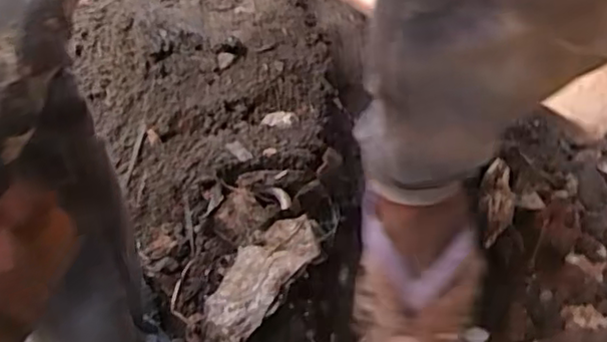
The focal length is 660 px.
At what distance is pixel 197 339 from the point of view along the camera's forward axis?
63.1cm

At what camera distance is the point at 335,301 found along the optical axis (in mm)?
636

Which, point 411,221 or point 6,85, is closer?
point 6,85

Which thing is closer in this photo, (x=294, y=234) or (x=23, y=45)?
(x=23, y=45)

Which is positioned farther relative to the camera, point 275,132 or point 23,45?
point 275,132

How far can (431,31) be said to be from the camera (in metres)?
0.302

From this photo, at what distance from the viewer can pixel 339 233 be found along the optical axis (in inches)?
25.29

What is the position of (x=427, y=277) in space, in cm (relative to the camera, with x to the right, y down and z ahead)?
(10.2, 8.8, 53.9)

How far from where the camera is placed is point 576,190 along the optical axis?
28.11 inches

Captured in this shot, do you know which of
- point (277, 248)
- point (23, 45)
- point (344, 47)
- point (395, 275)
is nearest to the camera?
point (23, 45)

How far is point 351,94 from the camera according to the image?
0.750m

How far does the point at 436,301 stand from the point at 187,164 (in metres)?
0.288

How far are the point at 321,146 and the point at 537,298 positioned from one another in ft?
0.884

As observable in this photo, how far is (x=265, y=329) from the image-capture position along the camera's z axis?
22.66 inches

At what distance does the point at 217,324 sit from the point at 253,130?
8.22 inches

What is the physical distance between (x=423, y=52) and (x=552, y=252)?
1.471ft

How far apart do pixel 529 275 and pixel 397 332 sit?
0.726 ft

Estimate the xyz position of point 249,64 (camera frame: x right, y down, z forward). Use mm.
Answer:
(-59, -115, 726)

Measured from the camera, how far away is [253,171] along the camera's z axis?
638 millimetres

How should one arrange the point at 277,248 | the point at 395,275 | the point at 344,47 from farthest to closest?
1. the point at 344,47
2. the point at 277,248
3. the point at 395,275

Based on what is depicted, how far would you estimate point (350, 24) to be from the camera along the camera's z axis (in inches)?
31.35

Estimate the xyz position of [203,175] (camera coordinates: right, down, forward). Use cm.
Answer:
(-10.1, 0.4, 66.2)

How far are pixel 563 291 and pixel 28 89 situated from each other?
0.613m
